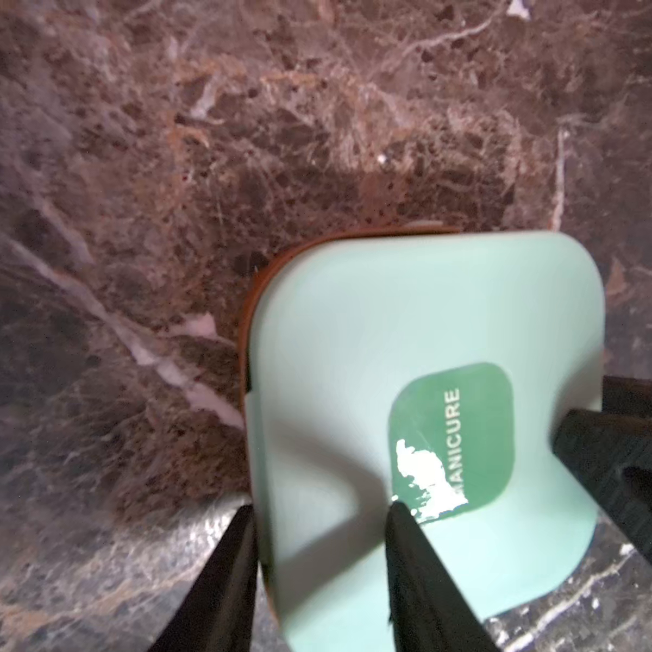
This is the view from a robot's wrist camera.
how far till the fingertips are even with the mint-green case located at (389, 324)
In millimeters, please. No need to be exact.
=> 13 millimeters.
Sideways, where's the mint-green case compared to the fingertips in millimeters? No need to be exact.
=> Right 16 millimeters.
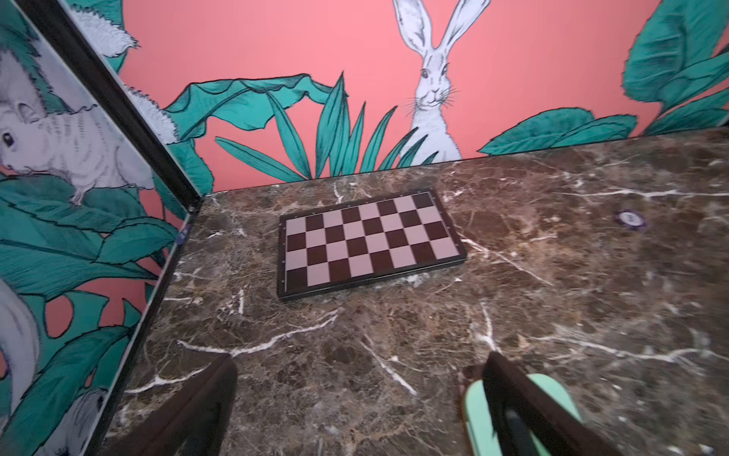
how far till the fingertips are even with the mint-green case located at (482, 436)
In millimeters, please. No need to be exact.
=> 75 millimeters.
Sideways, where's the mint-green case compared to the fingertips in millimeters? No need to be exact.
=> Right 125 millimeters.
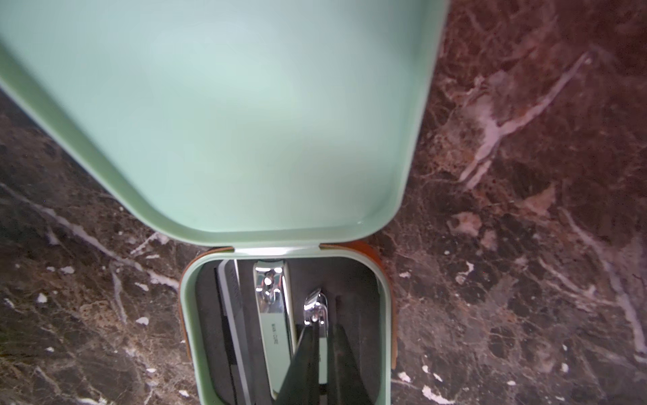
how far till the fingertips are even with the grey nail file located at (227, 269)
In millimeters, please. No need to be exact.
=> 30 millimeters.
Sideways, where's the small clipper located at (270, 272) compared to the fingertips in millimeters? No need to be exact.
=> Left 26 millimeters.
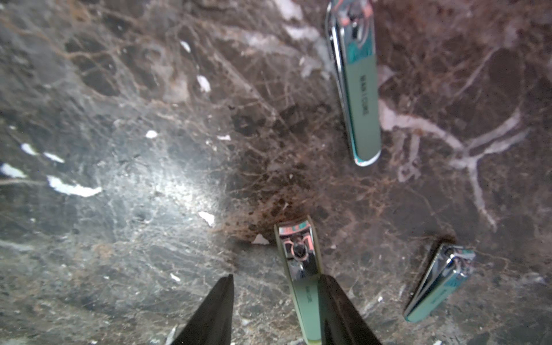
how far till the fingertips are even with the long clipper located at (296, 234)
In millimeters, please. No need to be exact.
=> 7 millimeters.
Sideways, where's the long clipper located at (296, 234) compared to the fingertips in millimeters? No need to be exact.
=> Right 10 millimeters.
